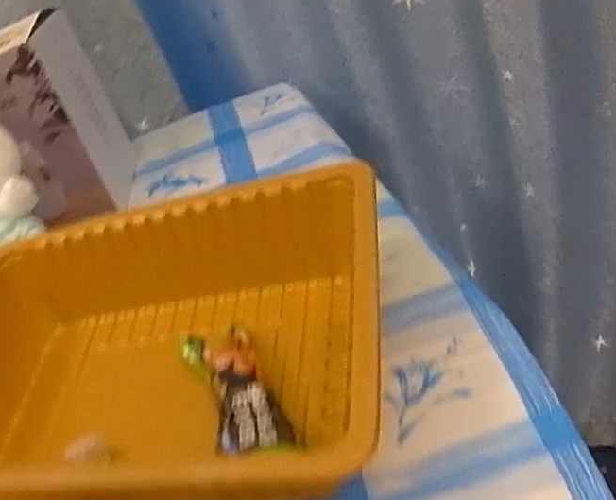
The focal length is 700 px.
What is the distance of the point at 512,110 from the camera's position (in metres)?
0.736

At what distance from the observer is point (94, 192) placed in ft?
1.936

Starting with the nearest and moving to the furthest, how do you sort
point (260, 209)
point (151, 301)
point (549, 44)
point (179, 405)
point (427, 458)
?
point (427, 458)
point (179, 405)
point (260, 209)
point (151, 301)
point (549, 44)

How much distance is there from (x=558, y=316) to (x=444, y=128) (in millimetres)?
298

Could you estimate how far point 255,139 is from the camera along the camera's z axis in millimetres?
662

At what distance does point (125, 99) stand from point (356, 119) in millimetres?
254

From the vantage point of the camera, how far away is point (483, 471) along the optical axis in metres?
0.309

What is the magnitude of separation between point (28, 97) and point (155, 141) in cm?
21.2

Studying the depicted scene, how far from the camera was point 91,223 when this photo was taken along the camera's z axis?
0.457 meters

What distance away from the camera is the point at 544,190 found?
0.778 metres

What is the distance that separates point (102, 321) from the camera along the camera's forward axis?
18.75 inches

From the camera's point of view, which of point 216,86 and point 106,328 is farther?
point 216,86

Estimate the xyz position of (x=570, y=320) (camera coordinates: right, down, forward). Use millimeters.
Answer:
(361, 81, 922)

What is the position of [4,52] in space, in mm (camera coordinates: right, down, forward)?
(-230, -167, 514)

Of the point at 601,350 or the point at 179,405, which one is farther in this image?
the point at 601,350

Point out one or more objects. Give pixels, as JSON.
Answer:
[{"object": "small pale sweet", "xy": [91, 450]}]

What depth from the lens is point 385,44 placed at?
73.4 centimetres

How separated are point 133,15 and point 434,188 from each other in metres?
0.391
